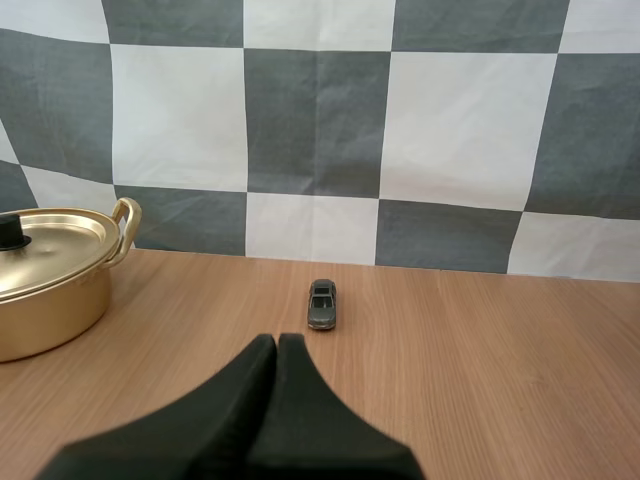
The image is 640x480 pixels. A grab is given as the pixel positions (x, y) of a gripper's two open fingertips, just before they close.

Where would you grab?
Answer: [[297, 308], [346, 310]]

